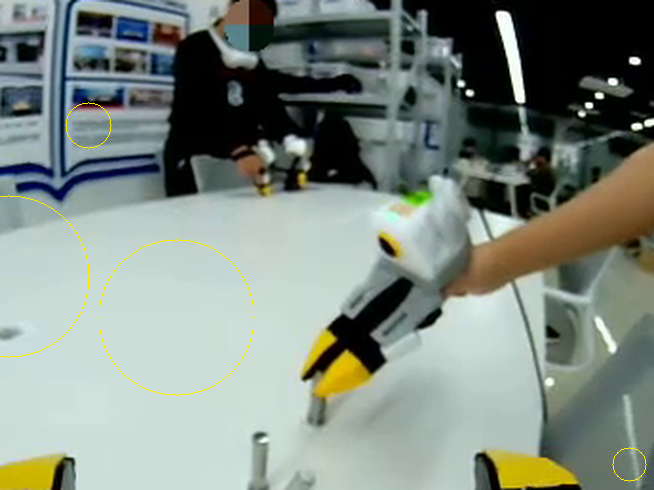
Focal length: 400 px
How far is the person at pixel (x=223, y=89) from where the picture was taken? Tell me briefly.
About 1.51 m.
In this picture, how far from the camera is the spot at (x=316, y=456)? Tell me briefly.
I'd estimate 0.31 m.
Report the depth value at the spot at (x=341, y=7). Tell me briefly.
The depth is 2.45 m.
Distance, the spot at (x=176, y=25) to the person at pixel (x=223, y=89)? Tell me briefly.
About 1.45 m.
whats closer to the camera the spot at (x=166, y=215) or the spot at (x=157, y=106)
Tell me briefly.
The spot at (x=166, y=215) is nearer the lens.
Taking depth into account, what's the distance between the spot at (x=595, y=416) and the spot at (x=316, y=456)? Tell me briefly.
~0.27 m
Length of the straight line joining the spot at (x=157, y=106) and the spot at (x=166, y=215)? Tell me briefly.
Straight line: 1.75 m.
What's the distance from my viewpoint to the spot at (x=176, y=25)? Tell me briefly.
About 2.42 m.
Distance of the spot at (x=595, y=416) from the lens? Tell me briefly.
0.29 m or so.
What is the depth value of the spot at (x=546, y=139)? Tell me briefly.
Somewhere near 5.09 m.
